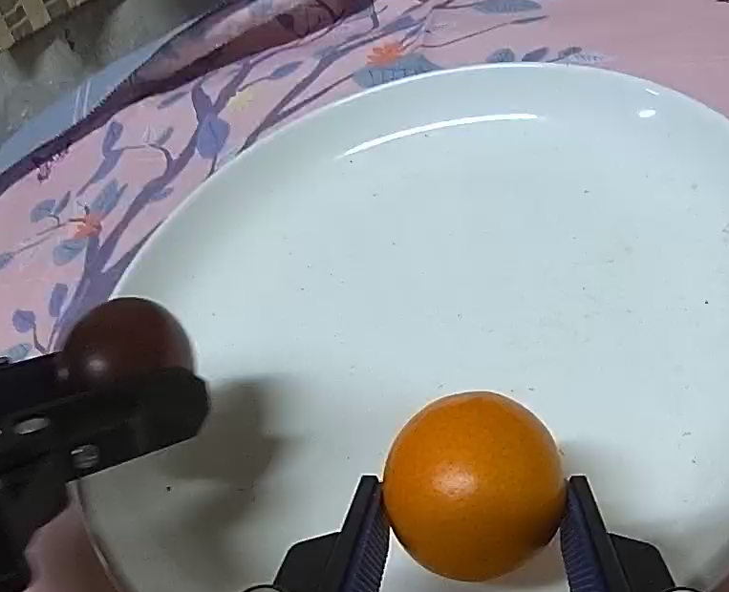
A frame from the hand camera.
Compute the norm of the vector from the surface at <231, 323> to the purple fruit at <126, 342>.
around 8.9 centimeters
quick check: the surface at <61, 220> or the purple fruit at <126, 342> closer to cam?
the purple fruit at <126, 342>
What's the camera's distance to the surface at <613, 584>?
around 7.3 centimeters
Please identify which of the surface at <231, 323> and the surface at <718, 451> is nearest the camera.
the surface at <718, 451>
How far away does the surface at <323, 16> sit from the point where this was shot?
around 47.5 centimeters
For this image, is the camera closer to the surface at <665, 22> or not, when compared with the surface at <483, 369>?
no
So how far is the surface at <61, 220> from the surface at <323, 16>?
around 27.2 centimeters
